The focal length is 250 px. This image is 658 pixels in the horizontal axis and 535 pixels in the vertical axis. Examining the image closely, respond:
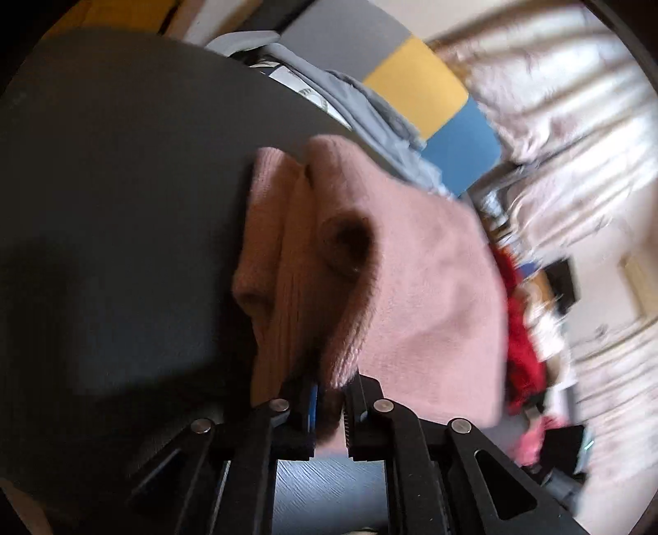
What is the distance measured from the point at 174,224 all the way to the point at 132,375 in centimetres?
9.3

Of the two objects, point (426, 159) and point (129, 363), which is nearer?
point (129, 363)

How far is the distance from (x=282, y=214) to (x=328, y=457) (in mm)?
169

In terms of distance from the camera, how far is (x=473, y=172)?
1.011m

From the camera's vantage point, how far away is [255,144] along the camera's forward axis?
20.9 centimetres

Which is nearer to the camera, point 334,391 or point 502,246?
point 334,391

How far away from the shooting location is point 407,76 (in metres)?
0.684

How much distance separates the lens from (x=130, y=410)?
0.262 feet

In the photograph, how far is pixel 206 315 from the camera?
0.127 meters

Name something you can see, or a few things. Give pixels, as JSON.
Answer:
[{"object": "black leather cushion", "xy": [115, 198]}, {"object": "pink knitted sweater", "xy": [415, 288]}]

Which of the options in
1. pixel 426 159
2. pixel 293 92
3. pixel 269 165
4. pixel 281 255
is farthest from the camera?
pixel 426 159

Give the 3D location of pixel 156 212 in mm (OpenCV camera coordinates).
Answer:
(-108, -45, 126)

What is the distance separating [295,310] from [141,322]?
0.272 feet

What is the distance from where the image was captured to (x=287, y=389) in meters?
0.087

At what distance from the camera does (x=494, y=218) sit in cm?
135.4

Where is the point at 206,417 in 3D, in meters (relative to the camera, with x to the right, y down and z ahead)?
(-0.062, 0.068, 0.104)

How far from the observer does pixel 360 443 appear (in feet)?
0.208

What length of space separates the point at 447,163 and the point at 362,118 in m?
0.541
